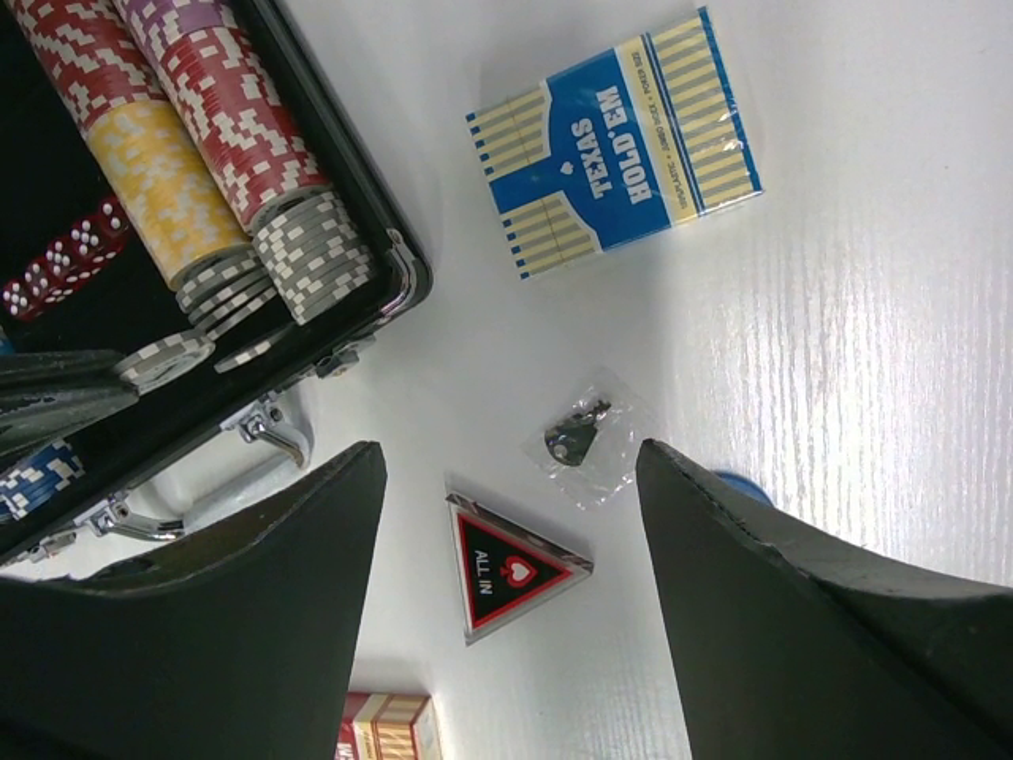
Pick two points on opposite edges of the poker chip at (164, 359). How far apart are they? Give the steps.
Actual span ≈ 2.9 cm
Opposite edges: (127, 380), (207, 337)
Apparent span = √((207 - 127)² + (380 - 337)²) = 91 px
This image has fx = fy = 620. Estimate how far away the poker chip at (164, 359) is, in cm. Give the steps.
Depth = focal length × actual span / apparent span = 620 × 2.9 / 91 = 19.8 cm
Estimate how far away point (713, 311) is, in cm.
23.8
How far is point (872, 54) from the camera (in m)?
0.211
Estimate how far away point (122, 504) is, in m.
0.293
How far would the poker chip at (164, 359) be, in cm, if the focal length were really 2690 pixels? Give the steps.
Depth = focal length × actual span / apparent span = 2690 × 2.9 / 91 = 85.7 cm
